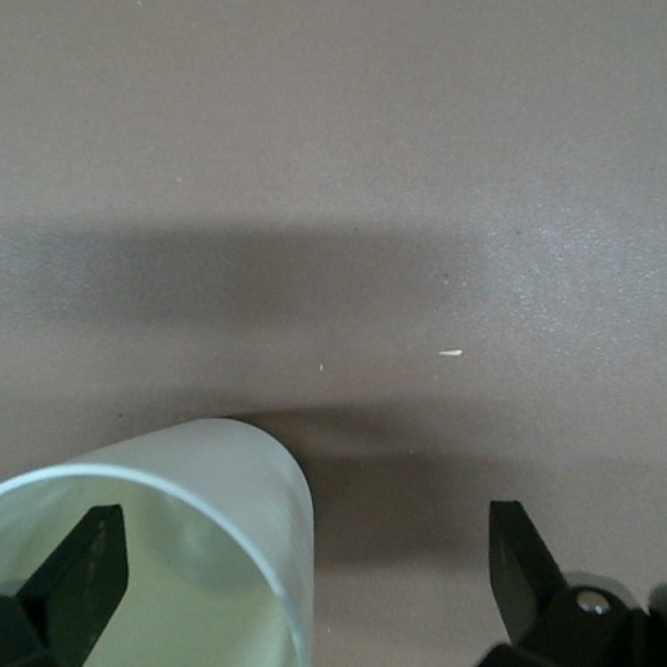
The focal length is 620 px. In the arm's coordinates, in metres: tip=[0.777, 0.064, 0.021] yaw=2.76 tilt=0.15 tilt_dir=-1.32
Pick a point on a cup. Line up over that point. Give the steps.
Cup: at (210, 492)
Spot straight below the gripper: (307, 511)
Offset right in the image ≈ -0.011 m
Offset up in the image ≈ 0.022 m
Image right, in the arm's axes = (cos(yaw), sin(yaw)) = (cos(2.76), sin(2.76)) = (-0.928, 0.372)
Image up, in the arm's axes = (-sin(yaw), cos(yaw)) = (-0.372, -0.928)
Move = offset right × image right + offset up × image up = -0.011 × (-0.928, 0.372) + 0.022 × (-0.372, -0.928) = (0.002, -0.025) m
Goal = tip + move = (0.777, 0.064) + (0.002, -0.025) = (0.779, 0.039) m
Distance to move = √(0.002² + (-0.025)²) = 0.025 m
Lined up already (within 0.02 m)? 0.025 ≥ 0.02, so no
